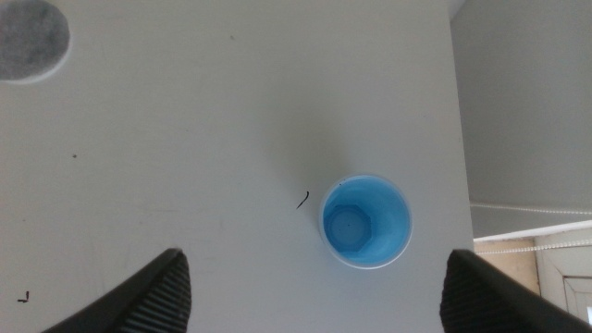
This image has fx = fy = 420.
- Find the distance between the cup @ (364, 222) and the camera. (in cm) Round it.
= 38
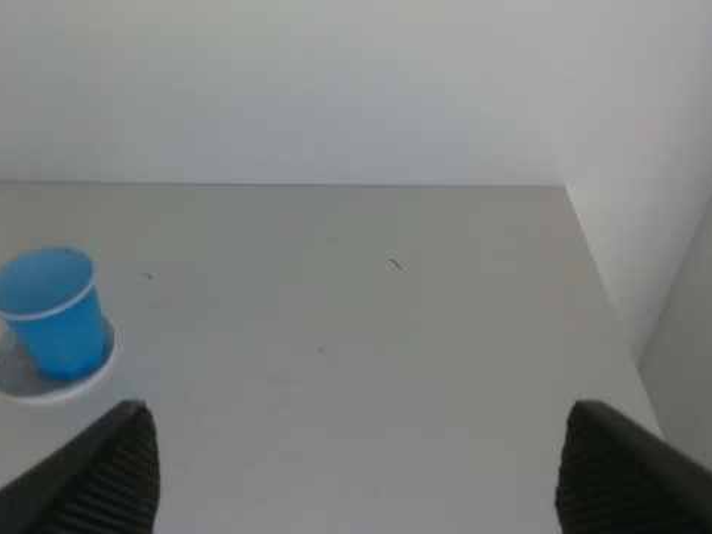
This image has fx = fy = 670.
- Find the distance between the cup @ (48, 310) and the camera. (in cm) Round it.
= 41
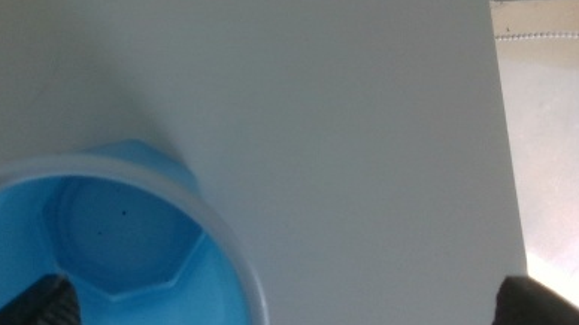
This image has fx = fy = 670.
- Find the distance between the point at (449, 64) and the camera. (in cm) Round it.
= 20
